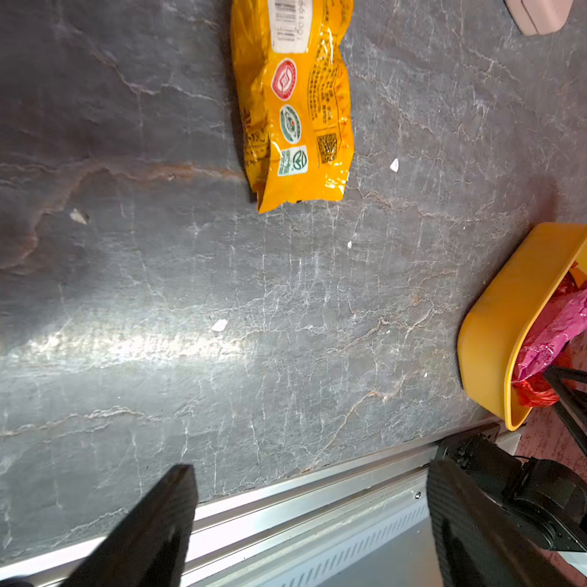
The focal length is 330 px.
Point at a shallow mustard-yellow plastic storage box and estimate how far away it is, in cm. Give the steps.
Location: (509, 304)
Endpoints: (478, 403), (568, 223)
Apparent size = sqrt((568 - 478)**2 + (403 - 223)**2) = 201 px
True size ~ 22.3 cm
Depth = focal length * true size / apparent size = 330 * 22.3 / 201 = 36.6 cm
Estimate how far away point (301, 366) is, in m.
0.231
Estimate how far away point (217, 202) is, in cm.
16.2
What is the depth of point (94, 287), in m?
0.139
